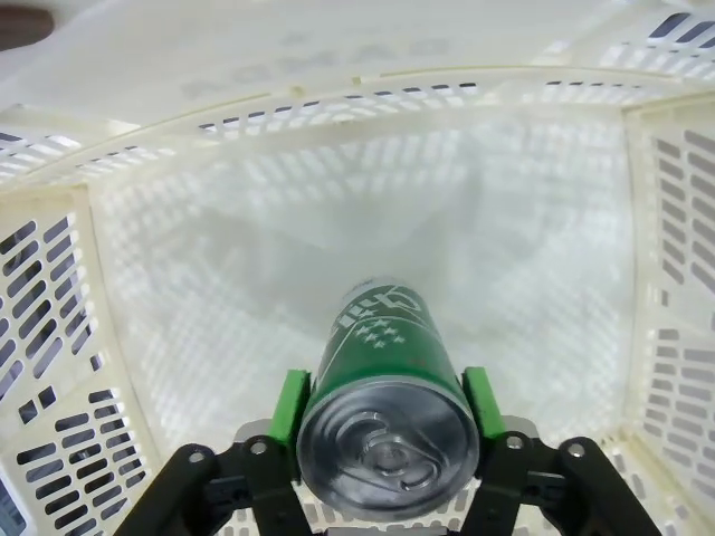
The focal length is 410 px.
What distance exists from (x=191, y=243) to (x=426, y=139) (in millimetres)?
149

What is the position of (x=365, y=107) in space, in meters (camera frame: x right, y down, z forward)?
(0.005, -0.079, 0.181)

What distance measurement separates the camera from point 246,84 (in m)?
0.107

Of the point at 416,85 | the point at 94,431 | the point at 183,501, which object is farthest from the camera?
the point at 94,431

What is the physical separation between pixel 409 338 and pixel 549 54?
10.1 cm

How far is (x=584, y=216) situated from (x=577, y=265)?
0.099 feet

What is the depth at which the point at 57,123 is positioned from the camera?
3.60 inches

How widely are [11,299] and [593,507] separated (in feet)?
0.831

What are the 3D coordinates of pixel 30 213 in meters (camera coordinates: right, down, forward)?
(-0.183, -0.035, 0.174)

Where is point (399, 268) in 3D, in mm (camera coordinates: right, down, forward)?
(25, -4, 227)

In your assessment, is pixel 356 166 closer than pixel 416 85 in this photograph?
No

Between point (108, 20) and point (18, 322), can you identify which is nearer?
point (108, 20)

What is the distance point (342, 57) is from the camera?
0.318 feet

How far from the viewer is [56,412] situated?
0.177 meters

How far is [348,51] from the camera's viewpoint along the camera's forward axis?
3.68 inches

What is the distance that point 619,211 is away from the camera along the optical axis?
0.692ft

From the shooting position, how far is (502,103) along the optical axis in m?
0.194

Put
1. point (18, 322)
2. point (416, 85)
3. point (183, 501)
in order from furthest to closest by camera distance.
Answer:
point (18, 322)
point (416, 85)
point (183, 501)

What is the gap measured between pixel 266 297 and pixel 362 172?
0.091 m

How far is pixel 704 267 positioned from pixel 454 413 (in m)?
0.170

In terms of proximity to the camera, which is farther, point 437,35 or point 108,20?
point 437,35

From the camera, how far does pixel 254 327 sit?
239mm

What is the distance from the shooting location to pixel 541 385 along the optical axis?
238mm
